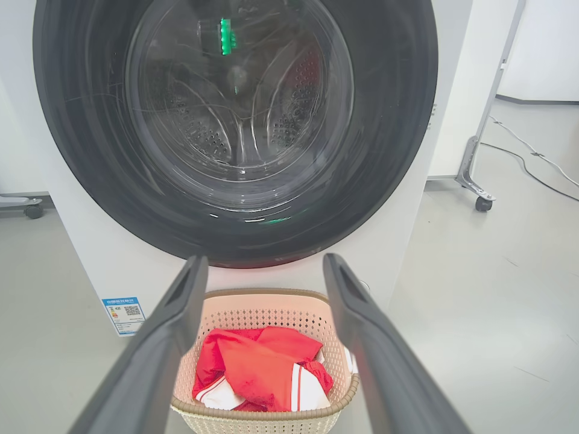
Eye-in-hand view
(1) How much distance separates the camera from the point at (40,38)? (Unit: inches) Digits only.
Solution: 10.4
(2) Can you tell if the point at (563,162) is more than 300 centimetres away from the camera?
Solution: no
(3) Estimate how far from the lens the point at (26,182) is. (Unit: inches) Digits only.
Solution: 36.5
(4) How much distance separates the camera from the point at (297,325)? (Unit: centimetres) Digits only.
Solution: 52.3
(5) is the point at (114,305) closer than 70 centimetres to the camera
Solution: yes
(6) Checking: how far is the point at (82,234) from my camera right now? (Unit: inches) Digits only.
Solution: 17.5
